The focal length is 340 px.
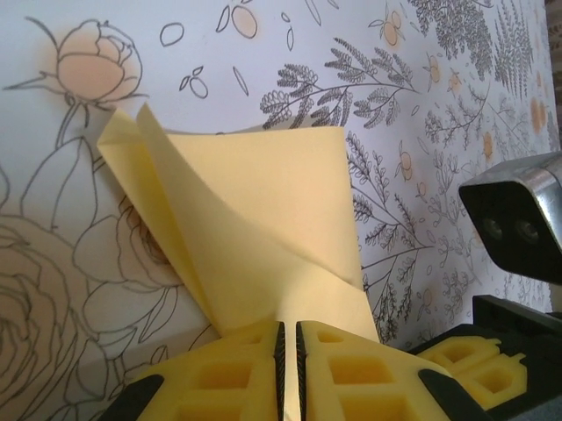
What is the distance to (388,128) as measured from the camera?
0.154 meters

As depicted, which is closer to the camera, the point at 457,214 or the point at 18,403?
the point at 18,403

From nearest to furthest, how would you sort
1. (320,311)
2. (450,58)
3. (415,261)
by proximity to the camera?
(320,311) → (415,261) → (450,58)

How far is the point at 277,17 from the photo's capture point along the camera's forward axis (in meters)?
0.110

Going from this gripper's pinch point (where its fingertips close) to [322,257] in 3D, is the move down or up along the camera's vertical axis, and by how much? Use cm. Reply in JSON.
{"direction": "up", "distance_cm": 1.9}

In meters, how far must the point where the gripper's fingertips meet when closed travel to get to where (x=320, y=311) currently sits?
0.022

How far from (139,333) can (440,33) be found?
0.725ft

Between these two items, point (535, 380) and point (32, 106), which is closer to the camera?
point (32, 106)

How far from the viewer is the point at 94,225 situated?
0.071 metres

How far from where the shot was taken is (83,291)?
0.069 metres

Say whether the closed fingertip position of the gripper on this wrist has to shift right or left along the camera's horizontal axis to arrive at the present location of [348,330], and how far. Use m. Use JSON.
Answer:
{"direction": "right", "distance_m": 0.021}

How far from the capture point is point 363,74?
14.2 centimetres

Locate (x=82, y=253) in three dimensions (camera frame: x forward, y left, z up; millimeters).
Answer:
(69, 41, -9)

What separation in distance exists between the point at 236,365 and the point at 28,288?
0.138ft

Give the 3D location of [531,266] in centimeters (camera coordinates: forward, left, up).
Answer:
(12.9, -9.5, -2.1)

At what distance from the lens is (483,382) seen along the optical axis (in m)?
0.113

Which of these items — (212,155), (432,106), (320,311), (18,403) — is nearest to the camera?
(18,403)

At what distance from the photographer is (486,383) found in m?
0.113

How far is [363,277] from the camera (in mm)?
135

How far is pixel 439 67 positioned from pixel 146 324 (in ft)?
0.666

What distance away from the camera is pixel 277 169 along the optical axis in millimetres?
104

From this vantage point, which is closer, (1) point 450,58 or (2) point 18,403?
(2) point 18,403

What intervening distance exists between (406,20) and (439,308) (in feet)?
0.492

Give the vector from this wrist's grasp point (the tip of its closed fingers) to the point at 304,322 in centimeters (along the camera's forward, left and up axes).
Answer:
(-0.7, -0.3, 0.6)

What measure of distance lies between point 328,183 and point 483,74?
208 mm

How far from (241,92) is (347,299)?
79 mm

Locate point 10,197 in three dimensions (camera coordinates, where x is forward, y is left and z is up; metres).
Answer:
(0.062, 0.050, 0.002)
